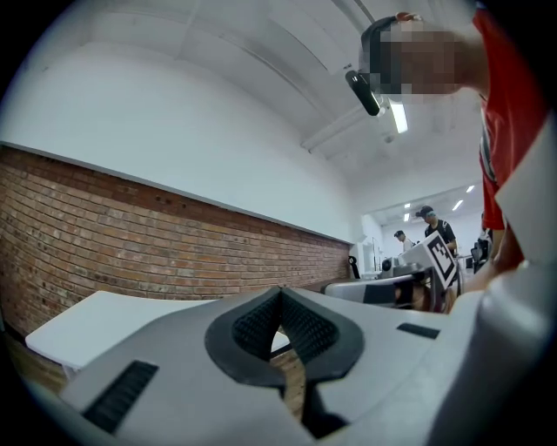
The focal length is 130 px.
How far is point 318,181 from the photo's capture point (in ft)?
6.745

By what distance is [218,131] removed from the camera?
99.2 centimetres

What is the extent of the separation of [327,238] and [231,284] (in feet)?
5.242

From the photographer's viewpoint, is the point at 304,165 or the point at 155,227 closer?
the point at 155,227

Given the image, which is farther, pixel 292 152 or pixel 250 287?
pixel 292 152

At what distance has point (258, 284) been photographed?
3.689 feet

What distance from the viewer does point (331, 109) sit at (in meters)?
1.666

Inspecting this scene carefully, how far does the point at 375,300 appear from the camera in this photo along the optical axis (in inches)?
3.81

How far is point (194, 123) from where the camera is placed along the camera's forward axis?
844mm

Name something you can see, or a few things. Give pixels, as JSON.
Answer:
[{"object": "brick wall", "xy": [131, 252]}]

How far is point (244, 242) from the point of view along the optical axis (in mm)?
1128

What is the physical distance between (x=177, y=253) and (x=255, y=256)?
64.2cm

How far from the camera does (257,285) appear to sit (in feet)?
3.660

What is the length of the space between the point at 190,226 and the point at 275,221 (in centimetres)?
76.9

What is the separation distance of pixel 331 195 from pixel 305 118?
55.82 inches

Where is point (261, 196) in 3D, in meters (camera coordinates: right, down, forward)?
(-0.155, -0.248, 1.190)

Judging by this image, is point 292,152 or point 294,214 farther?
point 292,152

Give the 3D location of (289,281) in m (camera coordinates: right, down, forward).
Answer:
(0.121, 0.647, 1.377)
